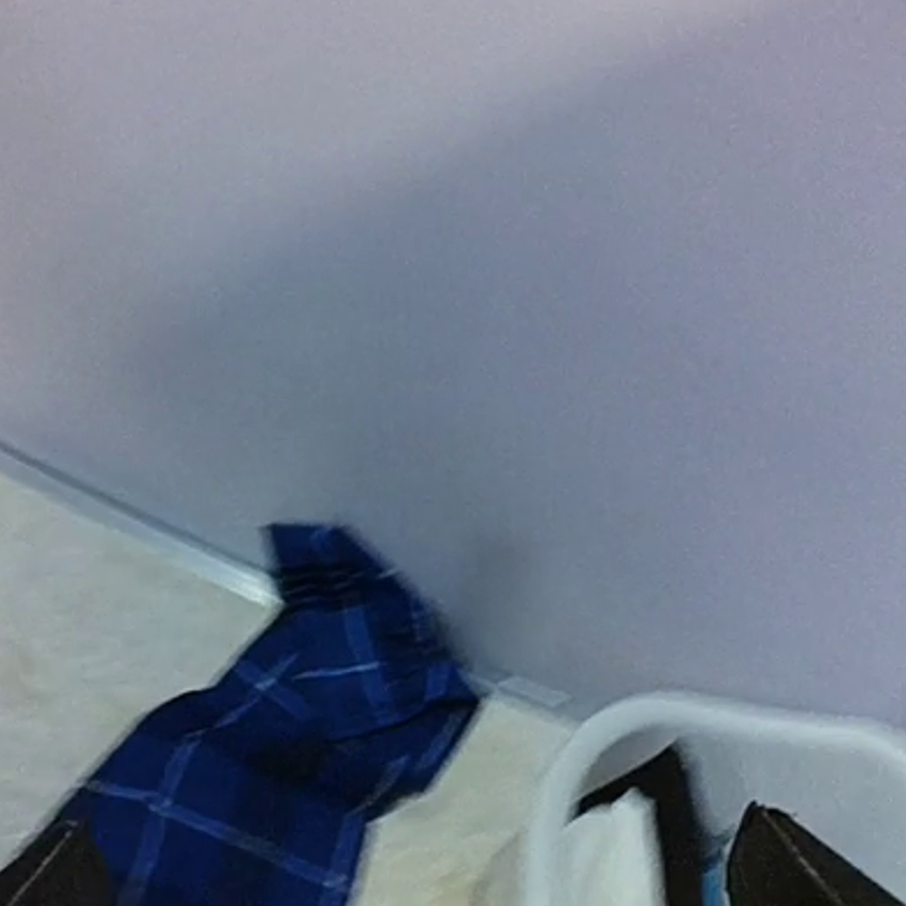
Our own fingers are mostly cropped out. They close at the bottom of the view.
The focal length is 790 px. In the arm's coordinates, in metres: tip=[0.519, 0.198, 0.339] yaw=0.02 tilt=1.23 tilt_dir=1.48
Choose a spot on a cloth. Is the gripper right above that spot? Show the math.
Cloth: pixel (228, 814)
Where the gripper would land: below the image
Offset right in the image ≈ -0.008 m
Offset up in the image ≈ 0.110 m
Image right, in the arm's axes = (cos(yaw), sin(yaw)) = (cos(0.02), sin(0.02)) = (1.000, 0.020)
Image up, in the arm's axes = (-sin(yaw), cos(yaw)) = (-0.020, 1.000)
Move = offset right × image right + offset up × image up = -0.008 × (1.000, 0.020) + 0.110 × (-0.020, 1.000) = (-0.010, 0.110) m
New position = tip + move = (0.519, 0.198) + (-0.010, 0.110) = (0.509, 0.308) m
Length of the move = √((-0.010)² + 0.110²) = 0.110 m
Lined up (within 0.02 m)? 0.110 ≥ 0.02, so no
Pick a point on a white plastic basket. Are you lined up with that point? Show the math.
White plastic basket: pixel (860, 786)
Where the gripper would land: below the image
Offset right in the image ≈ 0.326 m
Offset up in the image ≈ 0.103 m
Image right, in the arm's axes = (cos(yaw), sin(yaw)) = (cos(0.02), sin(0.02)) = (1.000, 0.020)
Image up, in the arm's axes = (-sin(yaw), cos(yaw)) = (-0.020, 1.000)
Move = offset right × image right + offset up × image up = 0.326 × (1.000, 0.020) + 0.103 × (-0.020, 1.000) = (0.324, 0.110) m
New position = tip + move = (0.519, 0.198) + (0.324, 0.110) = (0.843, 0.308) m
Length of the move = √(0.324² + 0.110²) = 0.342 m
Lined up (within 0.02 m)? 0.342 ≥ 0.02, so no
